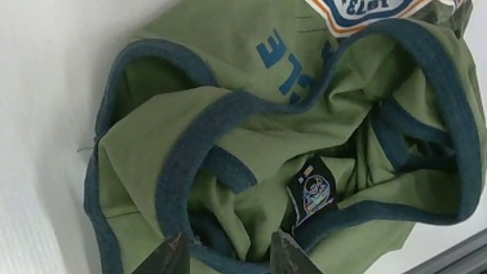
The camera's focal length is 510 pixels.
(1) How far does the hand have to reach forward to get level with the small black label?
Solution: 11.1 cm
